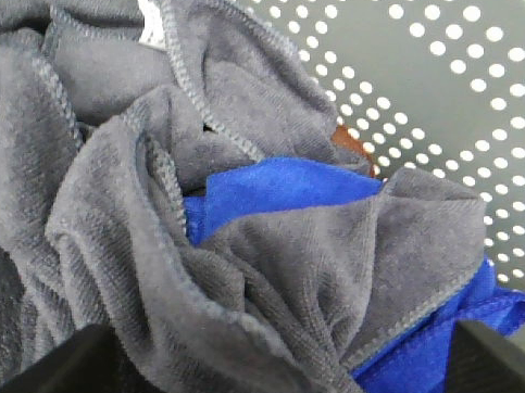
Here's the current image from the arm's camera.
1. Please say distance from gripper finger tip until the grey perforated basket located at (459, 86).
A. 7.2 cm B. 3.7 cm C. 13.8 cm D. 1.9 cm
C
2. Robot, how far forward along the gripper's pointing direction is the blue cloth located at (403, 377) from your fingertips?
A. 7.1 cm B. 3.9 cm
A
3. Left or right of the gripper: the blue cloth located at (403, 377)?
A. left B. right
B
